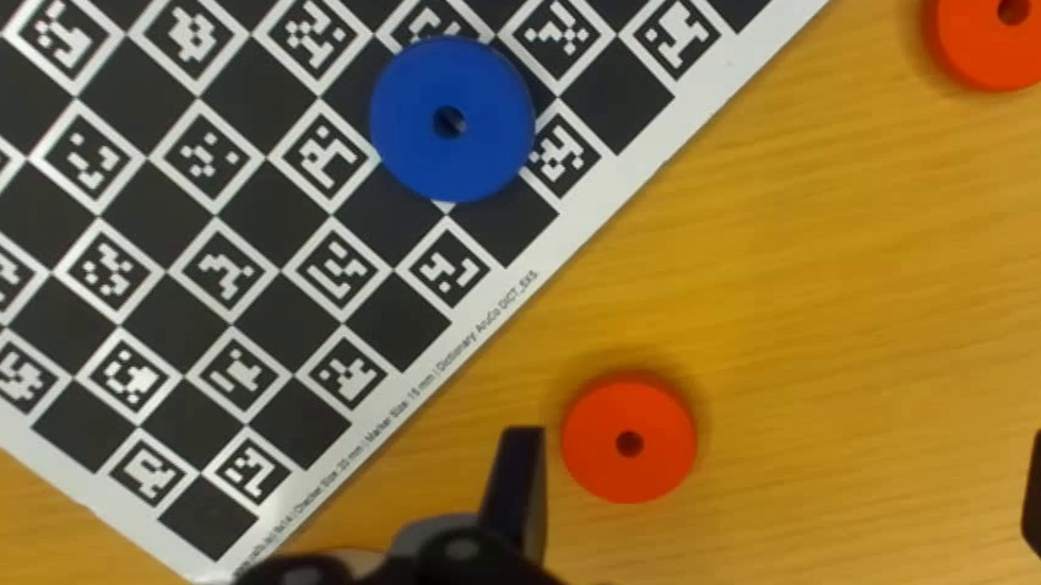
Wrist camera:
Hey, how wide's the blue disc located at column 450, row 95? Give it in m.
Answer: 0.04 m
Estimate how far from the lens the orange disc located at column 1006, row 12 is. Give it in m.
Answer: 0.21 m
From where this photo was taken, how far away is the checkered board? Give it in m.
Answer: 0.23 m
